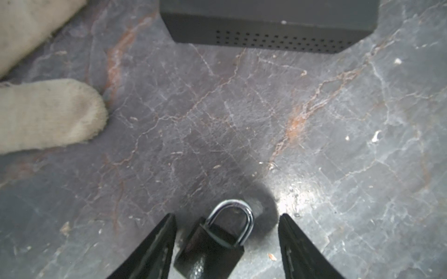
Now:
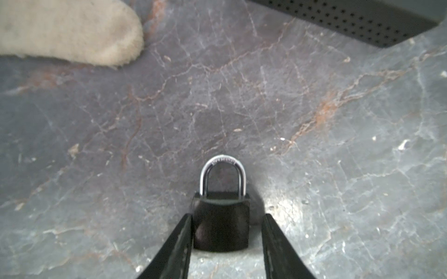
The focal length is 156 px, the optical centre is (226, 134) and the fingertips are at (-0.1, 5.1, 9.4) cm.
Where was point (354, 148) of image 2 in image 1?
[331, 152]
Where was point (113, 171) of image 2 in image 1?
[108, 237]
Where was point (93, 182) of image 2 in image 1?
[91, 253]
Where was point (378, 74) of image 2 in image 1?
[336, 78]
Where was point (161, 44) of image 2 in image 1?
[125, 107]
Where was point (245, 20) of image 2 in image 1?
[198, 63]
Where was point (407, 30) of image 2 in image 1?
[349, 39]
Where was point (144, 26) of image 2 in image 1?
[104, 95]
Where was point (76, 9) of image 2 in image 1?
[35, 99]
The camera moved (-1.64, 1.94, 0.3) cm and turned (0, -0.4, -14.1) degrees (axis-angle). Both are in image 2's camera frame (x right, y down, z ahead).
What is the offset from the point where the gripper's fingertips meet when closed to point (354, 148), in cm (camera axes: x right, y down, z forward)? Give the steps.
Match in image 1: (331, 152)
Lens distortion: small
Without the rotation = (331, 152) rotated by (0, 0.4, 14.1) degrees = (325, 177)
Shift in x = 325 − 354 = -29 px
Pixels from centre = 325 − 226 = 99 px
Depth = (focal length × move right − pixels from centre × move ahead) ÷ shift = (156 × (-1.64) − 99 × 0.3) ÷ (-29) = (-255.84 − 29.7) ÷ (-29) = -285.54 ÷ (-29) = 9.8 cm
Right of the camera = (x − centre x) × depth ÷ focal length = (354 − 226) × 9.8 ÷ 156 = 8.0 cm
Down from the camera = (y − centre y) × depth ÷ focal length = (148 − 134) × 9.8 ÷ 156 = 0.9 cm
Offset = (right, down, depth) − fingertips = (8.0, 0.9, 9.8) − (-0.1, 5.1, 9.4) = (8.1, -4.2, 0.4) cm
Between the fingers? no
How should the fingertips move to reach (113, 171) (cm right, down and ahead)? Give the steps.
Match in image 1: (108, 237)
Lens distortion: small, but non-square pixels can throw off triangulation
Depth by eye ≈ 9.4 cm
Right of the camera ≈ -6.8 cm
Down from the camera ≈ 2.0 cm
Offset = (right, down, depth) − fingertips = (-6.8, 2.0, 9.4) − (-0.1, 5.1, 9.4) = (-6.7, -3.1, 0.0) cm
Between the fingers? no
